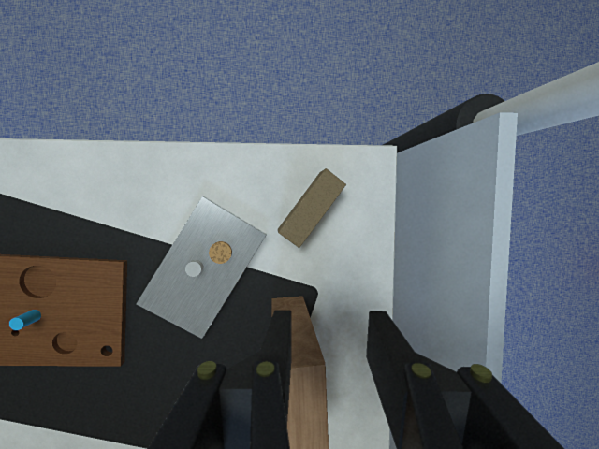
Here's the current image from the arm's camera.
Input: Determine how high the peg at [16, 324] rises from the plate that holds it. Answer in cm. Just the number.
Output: 2.5
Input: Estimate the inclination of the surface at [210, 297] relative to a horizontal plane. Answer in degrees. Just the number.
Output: 0
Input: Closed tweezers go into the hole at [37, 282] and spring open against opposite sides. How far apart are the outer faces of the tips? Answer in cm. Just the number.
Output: 4.3
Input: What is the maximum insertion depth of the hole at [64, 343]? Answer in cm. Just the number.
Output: 0.8
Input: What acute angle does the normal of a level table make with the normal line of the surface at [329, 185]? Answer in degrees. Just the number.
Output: 0
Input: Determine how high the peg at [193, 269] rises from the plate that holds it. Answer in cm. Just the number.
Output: 1.2
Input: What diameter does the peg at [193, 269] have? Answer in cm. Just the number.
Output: 2.0
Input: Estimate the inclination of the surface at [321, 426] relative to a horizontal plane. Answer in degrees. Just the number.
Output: 0
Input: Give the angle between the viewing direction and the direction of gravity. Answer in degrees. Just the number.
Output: 8
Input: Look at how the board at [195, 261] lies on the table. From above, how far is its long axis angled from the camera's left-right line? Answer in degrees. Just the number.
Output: 58
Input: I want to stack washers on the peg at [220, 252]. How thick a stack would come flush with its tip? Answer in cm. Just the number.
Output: 0.6
